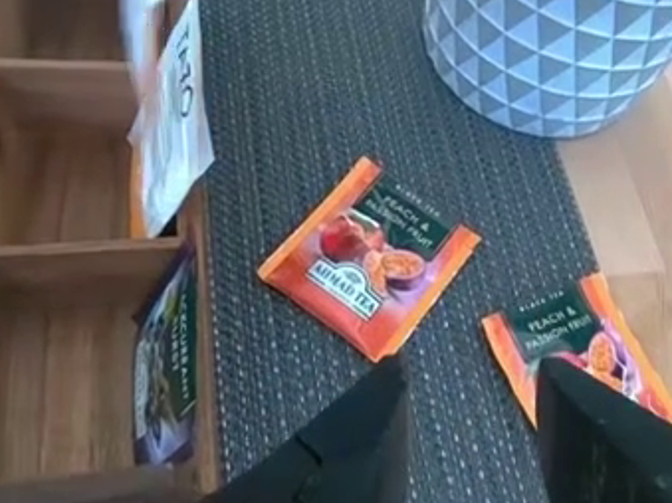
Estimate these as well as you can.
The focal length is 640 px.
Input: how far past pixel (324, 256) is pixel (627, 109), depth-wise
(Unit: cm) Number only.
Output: 4.5
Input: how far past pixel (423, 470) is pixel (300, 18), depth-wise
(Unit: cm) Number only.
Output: 10.9
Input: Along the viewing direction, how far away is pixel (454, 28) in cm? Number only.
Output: 30.6
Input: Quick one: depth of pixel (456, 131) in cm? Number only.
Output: 32.3
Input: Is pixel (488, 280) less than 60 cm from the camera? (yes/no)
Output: Yes
